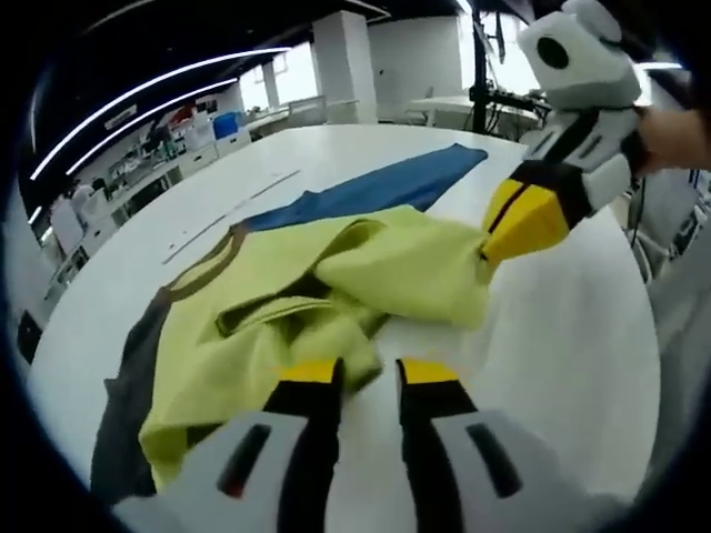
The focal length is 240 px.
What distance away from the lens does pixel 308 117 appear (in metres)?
2.196

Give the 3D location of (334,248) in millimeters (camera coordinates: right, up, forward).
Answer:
(-22, 8, 164)

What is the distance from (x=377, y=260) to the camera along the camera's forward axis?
0.134 meters

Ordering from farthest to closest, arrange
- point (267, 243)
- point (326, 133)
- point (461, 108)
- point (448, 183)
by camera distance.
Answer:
point (461, 108)
point (326, 133)
point (448, 183)
point (267, 243)

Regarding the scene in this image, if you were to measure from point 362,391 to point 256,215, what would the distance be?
25.0 centimetres

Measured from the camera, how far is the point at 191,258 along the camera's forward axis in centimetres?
23.9

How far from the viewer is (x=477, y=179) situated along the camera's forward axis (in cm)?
30.8

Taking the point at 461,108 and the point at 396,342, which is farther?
the point at 461,108

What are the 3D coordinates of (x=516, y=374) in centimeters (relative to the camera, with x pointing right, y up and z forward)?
(9.0, -6.9, 10.7)

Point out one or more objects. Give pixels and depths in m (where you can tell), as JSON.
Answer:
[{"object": "blue sleeve", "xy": [389, 189], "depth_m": 0.296}, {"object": "white table", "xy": [557, 366]}, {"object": "brown collar", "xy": [204, 267], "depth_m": 0.209}, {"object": "thin pale strip", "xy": [244, 202], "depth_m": 0.336}, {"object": "dark grey sleeve", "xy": [121, 411]}, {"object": "crumpled garment", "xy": [278, 310], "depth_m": 0.130}]

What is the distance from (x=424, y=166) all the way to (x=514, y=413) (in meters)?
0.356

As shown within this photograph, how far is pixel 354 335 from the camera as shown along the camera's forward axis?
0.426 ft

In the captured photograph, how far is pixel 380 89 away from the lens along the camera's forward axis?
13.555 ft

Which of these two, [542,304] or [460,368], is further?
[542,304]

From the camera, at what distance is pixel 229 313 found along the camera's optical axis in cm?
12.8

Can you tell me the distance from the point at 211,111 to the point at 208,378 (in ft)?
18.756

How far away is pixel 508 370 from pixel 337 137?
26.38 inches

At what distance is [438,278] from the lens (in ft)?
0.396
